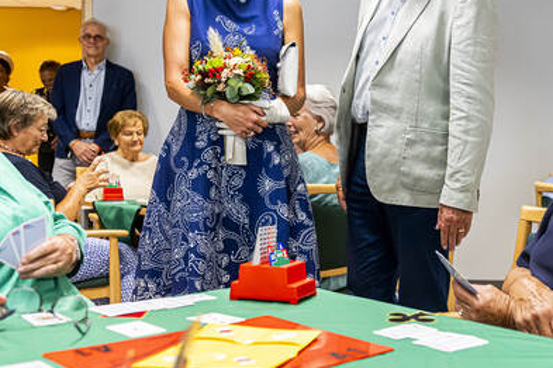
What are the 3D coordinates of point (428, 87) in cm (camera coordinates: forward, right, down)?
(259, 52, -33)

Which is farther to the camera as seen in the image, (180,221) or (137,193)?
(137,193)

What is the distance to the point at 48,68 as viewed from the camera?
9589mm

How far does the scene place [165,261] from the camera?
2680 mm

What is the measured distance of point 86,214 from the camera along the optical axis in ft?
15.4

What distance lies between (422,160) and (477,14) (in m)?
0.52

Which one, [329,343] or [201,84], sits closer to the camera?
[329,343]

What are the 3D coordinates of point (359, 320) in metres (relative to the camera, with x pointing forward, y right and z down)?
(1.52, 0.16, 0.27)

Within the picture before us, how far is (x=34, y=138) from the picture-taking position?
411 centimetres

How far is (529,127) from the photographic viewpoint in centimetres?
605

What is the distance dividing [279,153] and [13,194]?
3.13 feet

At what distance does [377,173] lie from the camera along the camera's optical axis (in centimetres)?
262

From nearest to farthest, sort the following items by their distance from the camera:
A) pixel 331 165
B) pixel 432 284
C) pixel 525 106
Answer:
pixel 432 284
pixel 331 165
pixel 525 106

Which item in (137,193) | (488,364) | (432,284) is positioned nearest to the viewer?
(488,364)

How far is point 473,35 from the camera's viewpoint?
98.6 inches

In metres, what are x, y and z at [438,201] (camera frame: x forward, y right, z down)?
(2.54, 0.54, 0.06)

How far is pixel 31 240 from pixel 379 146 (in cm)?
136

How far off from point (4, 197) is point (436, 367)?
1147 mm

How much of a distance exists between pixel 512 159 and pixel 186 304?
4.88 metres

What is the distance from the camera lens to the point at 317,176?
3.92 meters

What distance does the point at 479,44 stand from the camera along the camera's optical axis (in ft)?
8.24

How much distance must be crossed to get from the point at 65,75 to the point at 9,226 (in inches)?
186

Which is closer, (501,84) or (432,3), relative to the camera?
(432,3)
